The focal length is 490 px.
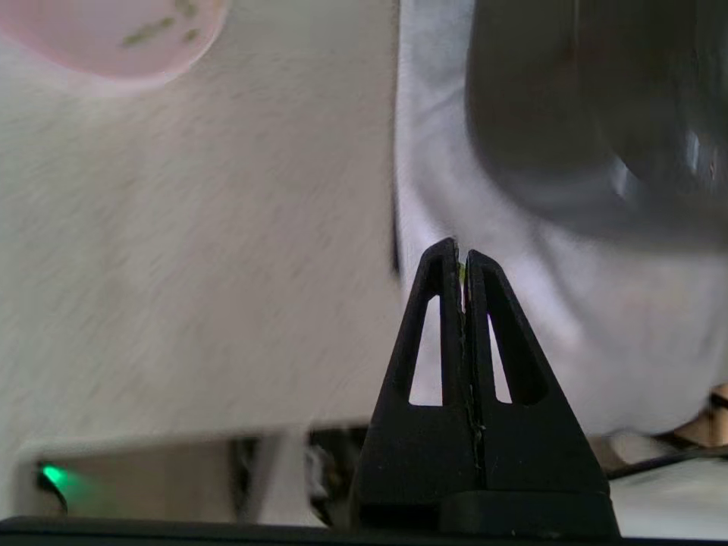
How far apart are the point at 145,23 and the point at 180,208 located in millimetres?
111

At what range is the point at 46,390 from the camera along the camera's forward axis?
0.954 ft

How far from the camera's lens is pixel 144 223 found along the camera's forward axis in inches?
12.12

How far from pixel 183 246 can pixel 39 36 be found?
5.20 inches

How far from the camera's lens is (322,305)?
1.122 ft

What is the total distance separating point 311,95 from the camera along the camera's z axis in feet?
1.13

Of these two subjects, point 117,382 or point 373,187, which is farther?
point 373,187

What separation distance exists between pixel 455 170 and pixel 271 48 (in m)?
0.15

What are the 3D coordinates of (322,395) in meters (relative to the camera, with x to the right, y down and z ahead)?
(-0.027, 0.083, 0.341)

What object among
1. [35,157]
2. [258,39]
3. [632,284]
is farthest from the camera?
[632,284]

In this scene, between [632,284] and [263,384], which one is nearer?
[263,384]

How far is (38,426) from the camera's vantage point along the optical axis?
289 mm

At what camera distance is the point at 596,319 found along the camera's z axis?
41.6cm

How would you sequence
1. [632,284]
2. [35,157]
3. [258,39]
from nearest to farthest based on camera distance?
1. [35,157]
2. [258,39]
3. [632,284]

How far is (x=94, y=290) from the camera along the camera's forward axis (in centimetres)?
29.9

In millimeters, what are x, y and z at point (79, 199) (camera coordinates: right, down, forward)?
(-161, -42, 297)

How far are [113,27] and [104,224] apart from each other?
11.6 cm

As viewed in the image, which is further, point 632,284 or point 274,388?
point 632,284

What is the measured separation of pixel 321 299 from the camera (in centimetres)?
34.2

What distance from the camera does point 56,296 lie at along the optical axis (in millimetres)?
293

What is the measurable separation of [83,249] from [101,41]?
12.2 cm

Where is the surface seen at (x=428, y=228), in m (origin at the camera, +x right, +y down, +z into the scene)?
(0.047, -0.032, 0.357)
